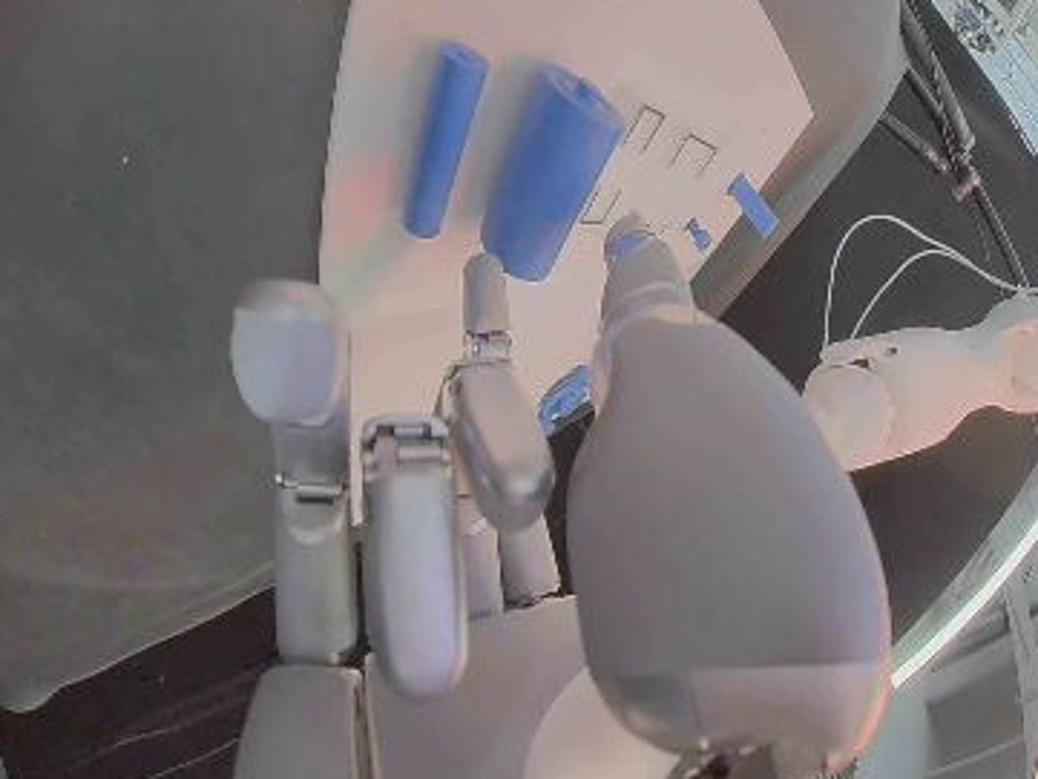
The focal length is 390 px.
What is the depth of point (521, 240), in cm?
13.6
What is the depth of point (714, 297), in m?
0.589
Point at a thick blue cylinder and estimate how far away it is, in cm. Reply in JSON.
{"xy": [565, 133], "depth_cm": 11.1}
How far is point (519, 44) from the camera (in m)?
0.102
